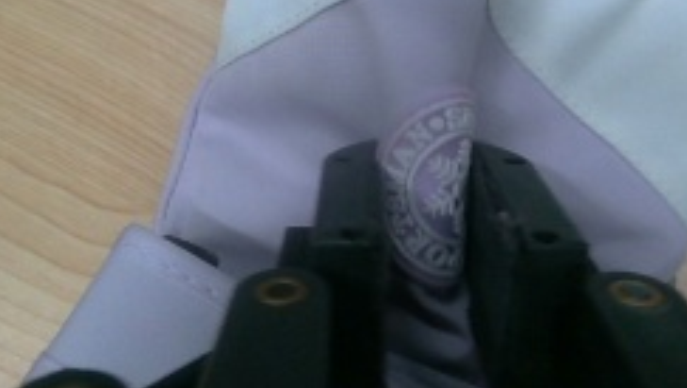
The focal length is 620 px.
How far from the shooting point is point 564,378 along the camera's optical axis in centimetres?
7.5

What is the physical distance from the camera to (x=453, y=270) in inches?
3.72

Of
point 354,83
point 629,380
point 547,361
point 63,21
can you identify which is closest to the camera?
point 629,380

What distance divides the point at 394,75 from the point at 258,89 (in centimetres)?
2.5

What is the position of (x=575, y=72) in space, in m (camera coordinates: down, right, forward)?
(-0.021, 0.040, 0.103)

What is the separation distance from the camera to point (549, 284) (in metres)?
0.074

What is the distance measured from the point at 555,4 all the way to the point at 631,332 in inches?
2.36

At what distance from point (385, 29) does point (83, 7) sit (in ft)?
0.464

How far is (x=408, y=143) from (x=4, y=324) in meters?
0.132

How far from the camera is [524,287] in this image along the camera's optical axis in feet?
0.242

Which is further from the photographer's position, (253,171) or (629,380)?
(253,171)

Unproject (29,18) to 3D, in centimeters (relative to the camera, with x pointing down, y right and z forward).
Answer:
(-5.7, -10.1, 19.8)

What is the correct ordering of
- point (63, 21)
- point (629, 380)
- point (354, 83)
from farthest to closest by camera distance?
1. point (63, 21)
2. point (354, 83)
3. point (629, 380)

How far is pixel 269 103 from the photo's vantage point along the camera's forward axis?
4.24 inches

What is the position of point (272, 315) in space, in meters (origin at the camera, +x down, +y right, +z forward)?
(0.013, -0.007, 0.065)

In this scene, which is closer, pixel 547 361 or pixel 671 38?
pixel 547 361

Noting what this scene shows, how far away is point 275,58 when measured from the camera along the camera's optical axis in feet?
0.332

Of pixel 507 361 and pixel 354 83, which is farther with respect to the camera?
pixel 354 83

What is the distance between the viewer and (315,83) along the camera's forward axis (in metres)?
0.102

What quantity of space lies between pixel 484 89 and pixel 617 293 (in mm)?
45

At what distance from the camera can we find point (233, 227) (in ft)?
0.376

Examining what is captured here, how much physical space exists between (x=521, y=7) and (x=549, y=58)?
10mm

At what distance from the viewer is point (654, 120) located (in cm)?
10.4
